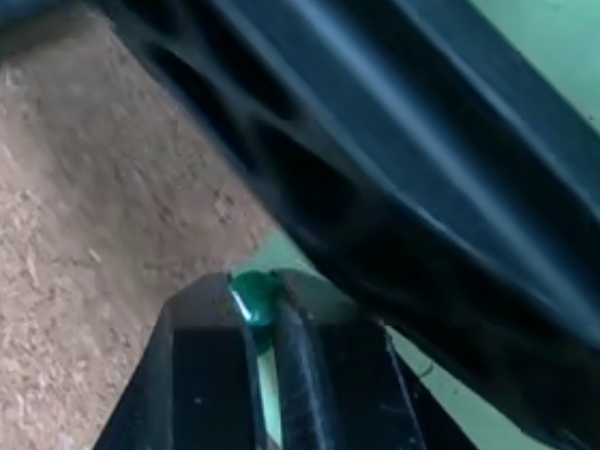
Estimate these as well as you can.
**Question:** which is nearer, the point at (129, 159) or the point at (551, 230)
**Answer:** The point at (551, 230).

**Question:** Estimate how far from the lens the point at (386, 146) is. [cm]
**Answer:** 7.3 cm.

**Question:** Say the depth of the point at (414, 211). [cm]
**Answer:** 7.2 cm.

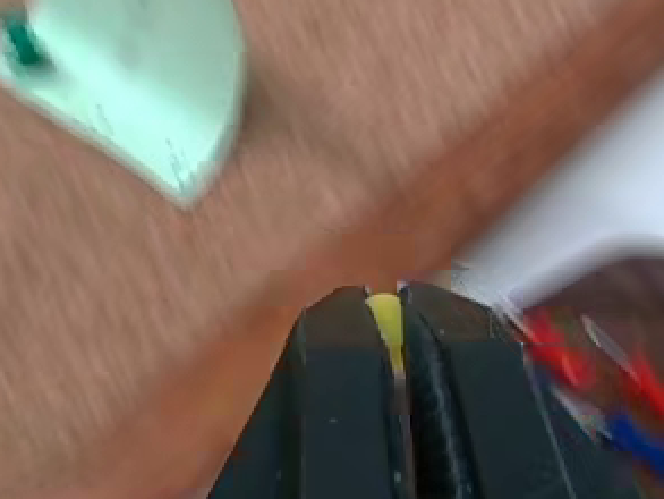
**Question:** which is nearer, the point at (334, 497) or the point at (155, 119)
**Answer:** The point at (334, 497).

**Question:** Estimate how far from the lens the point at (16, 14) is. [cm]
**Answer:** 17.8 cm.

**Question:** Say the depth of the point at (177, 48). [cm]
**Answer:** 17.2 cm.

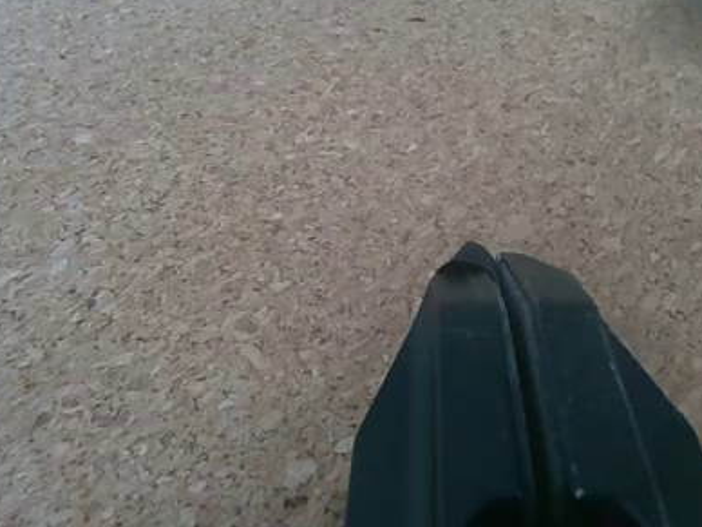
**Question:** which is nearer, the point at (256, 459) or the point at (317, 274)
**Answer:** The point at (256, 459).

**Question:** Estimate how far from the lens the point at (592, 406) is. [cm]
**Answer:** 6.5 cm.

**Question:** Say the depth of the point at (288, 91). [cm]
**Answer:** 15.2 cm.

